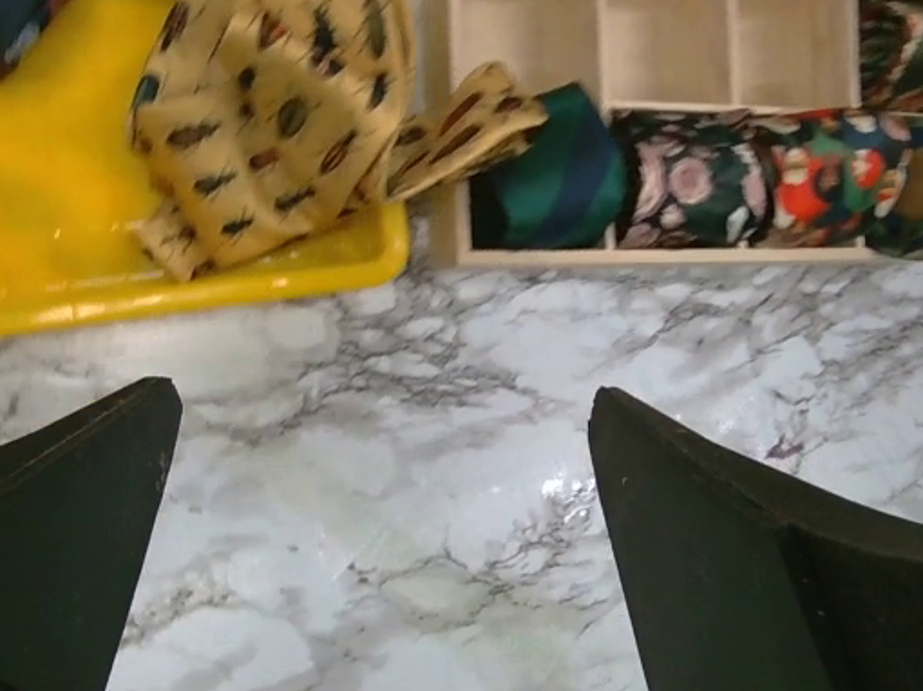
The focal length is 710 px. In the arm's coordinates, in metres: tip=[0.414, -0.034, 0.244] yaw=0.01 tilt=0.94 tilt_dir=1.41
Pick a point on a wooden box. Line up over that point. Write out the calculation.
Wooden box: at (657, 29)
Spot straight below the gripper: (294, 370)
Error right in the image ~ 0.203 m
Error up in the image ~ 0.193 m
Image right, in the arm's axes = (cos(yaw), sin(yaw)) = (cos(0.01), sin(0.01)) = (1.000, 0.010)
Image up, in the arm's axes = (-sin(yaw), cos(yaw)) = (-0.010, 1.000)
Move = error right * image right + error up * image up = 0.203 * (1.000, 0.010) + 0.193 * (-0.010, 1.000) = (0.201, 0.195) m
Goal = tip + move = (0.414, -0.034) + (0.201, 0.195) = (0.615, 0.161) m
Length of the move = sqrt(0.201**2 + 0.195**2) = 0.280 m
Lined up before moving (within 0.02 m)? 0.280 >= 0.02, so no
